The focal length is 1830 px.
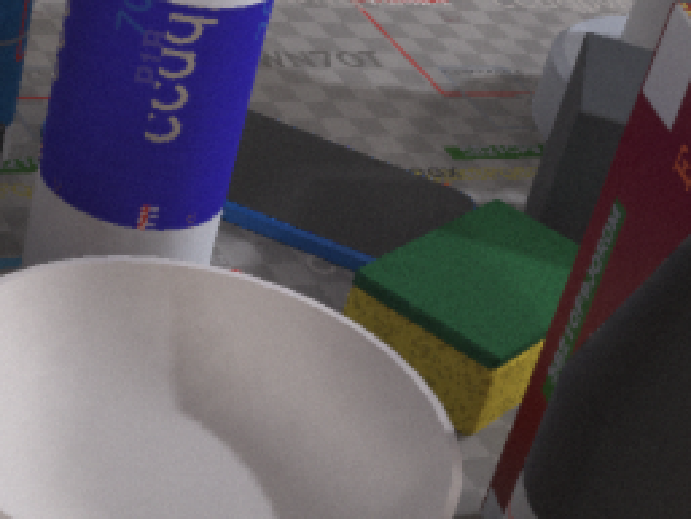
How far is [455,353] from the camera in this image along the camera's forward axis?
0.574 m

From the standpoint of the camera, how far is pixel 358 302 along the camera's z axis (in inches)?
23.24

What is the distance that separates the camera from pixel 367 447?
0.537 m

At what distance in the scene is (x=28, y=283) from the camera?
1.758ft
